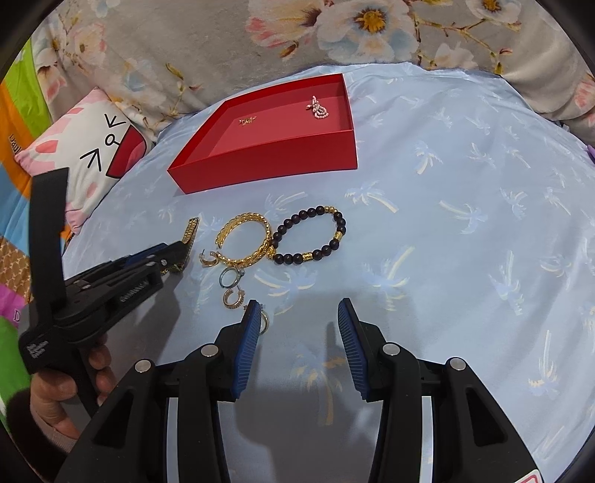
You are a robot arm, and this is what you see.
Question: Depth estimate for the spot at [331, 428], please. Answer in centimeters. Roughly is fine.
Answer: 11 cm

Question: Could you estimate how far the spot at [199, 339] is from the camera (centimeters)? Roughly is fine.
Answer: 16 cm

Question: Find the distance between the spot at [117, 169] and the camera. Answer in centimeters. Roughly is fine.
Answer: 46 cm

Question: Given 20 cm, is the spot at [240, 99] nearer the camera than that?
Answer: no

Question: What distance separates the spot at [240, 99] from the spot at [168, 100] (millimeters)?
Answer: 287 mm

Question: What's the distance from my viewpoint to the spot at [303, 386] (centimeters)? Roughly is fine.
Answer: 13 cm

